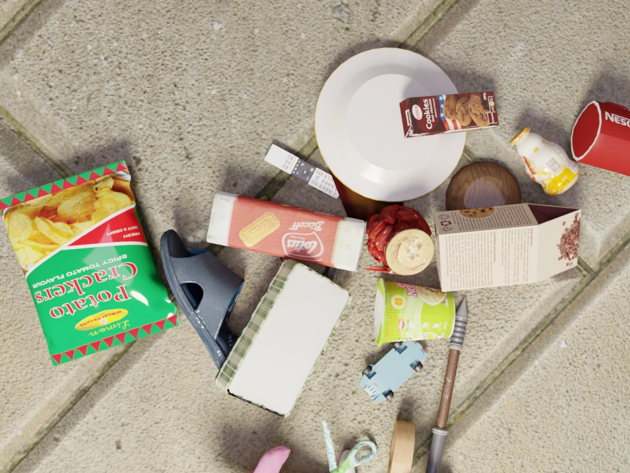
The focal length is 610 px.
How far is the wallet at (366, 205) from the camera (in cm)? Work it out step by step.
Endpoints: (332, 174), (403, 205)
Actual size ≈ 11.6 cm
Size in the image = √((403 − 332)² + (205 − 174)²) = 77 px
Depth = focal length × actual size / size in the image = 610 × 11.6 / 77 = 91.9 cm
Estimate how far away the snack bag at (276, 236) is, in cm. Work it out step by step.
Endpoints: (210, 216), (362, 246)
Actual size ≈ 22.6 cm
Size in the image = √((362 − 210)² + (246 − 216)²) = 155 px
Depth = focal length × actual size / size in the image = 610 × 22.6 / 155 = 88.9 cm
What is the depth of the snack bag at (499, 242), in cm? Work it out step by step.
Endpoints: (436, 252), (579, 237)
Actual size ≈ 20.9 cm
Size in the image = √((579 − 436)² + (252 − 237)²) = 144 px
Depth = focal length × actual size / size in the image = 610 × 20.9 / 144 = 88.5 cm
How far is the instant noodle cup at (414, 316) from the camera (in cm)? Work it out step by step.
Endpoints: (374, 312), (455, 312)
Actual size ≈ 11.9 cm
Size in the image = 455 − 374 = 81 px
Depth = focal length × actual size / size in the image = 610 × 11.9 / 81 = 89.6 cm
